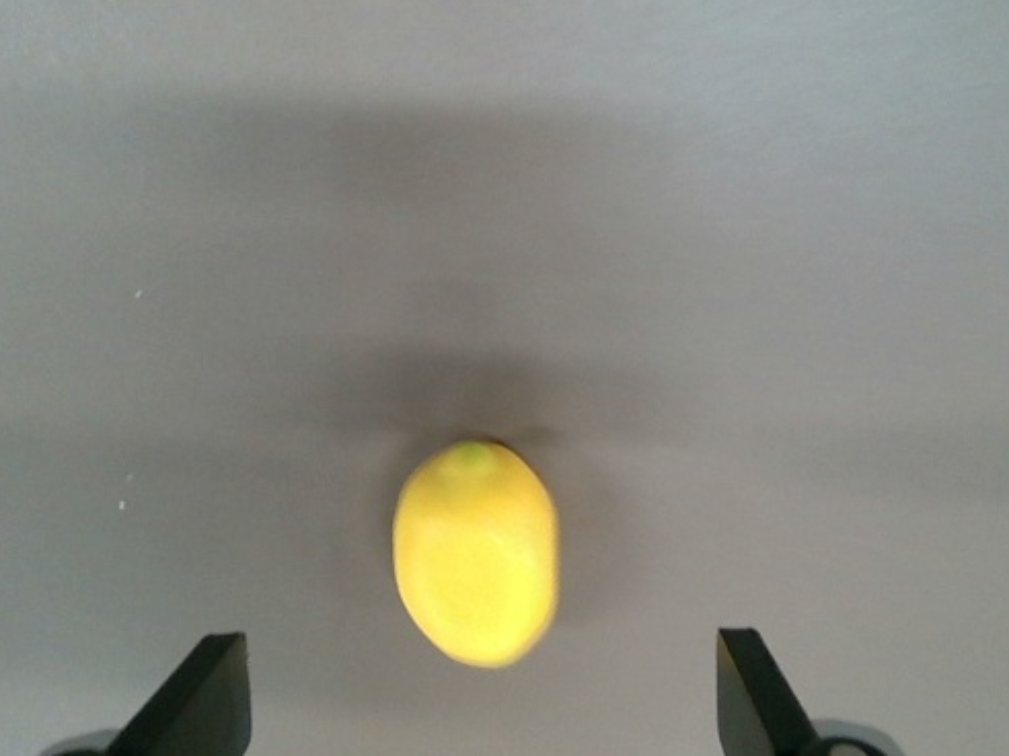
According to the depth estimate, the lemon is 0.285 m from the camera.
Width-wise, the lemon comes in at 0.062 m.
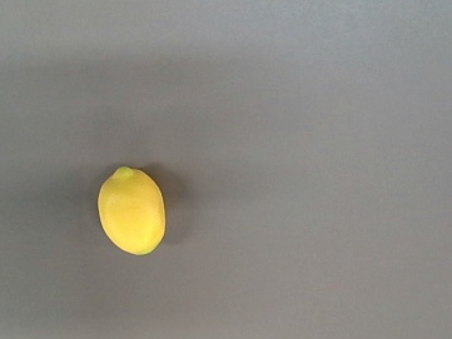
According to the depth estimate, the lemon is 0.463 m from the camera.
